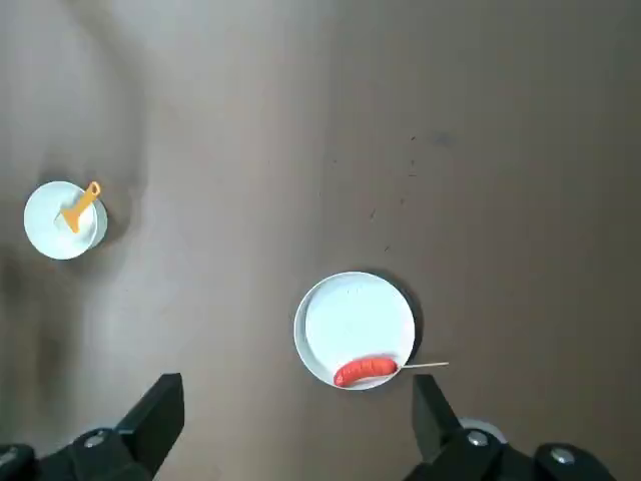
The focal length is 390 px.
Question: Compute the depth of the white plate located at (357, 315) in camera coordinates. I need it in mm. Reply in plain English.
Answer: Seen from the camera, the white plate located at (357, 315) lies at a depth of 604 mm.

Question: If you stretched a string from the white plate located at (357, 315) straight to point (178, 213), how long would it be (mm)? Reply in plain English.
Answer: The white plate located at (357, 315) and point (178, 213) sit about 326 mm from each other.

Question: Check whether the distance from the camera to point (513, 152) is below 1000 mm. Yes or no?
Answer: yes

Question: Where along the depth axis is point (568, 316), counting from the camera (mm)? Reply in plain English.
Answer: Seen from the camera, point (568, 316) lies at a depth of 584 mm.

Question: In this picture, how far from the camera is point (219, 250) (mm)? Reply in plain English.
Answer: The scene depth at point (219, 250) is 620 mm.

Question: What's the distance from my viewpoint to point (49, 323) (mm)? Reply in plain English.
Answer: The image puts point (49, 323) at a depth of 647 mm.

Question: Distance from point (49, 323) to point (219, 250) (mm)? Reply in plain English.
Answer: The segment joining point (219, 250) and point (49, 323) has a length of 322 mm.

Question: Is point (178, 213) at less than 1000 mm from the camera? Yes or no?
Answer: yes

